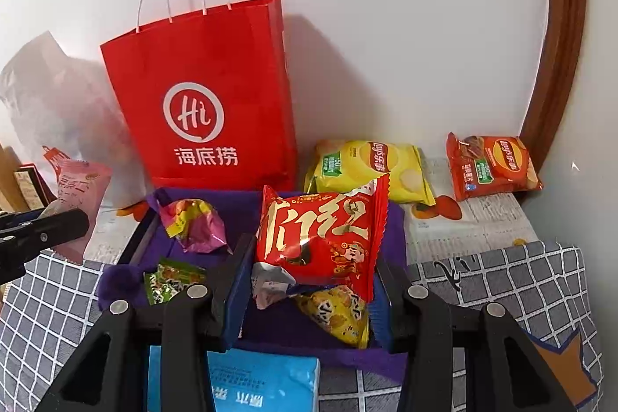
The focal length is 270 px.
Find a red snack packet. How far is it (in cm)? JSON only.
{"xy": [323, 240], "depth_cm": 9.6}
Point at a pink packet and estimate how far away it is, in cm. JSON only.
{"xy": [84, 182], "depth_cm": 13.6}
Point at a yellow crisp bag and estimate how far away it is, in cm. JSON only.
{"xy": [345, 166], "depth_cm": 38.0}
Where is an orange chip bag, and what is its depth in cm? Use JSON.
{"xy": [486, 164], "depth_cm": 37.2}
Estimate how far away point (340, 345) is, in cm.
22.4
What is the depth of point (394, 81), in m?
0.39
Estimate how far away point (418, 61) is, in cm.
36.2
